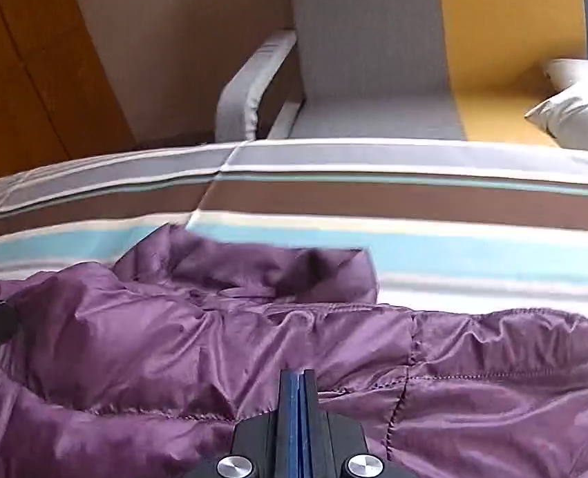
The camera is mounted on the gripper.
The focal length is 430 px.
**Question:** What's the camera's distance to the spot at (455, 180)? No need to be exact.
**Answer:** 37 centimeters.

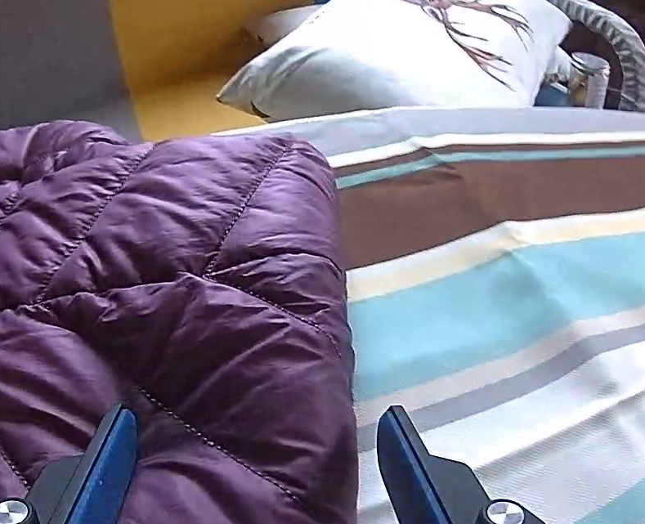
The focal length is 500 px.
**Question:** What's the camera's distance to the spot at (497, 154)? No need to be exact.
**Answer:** 26 centimeters.

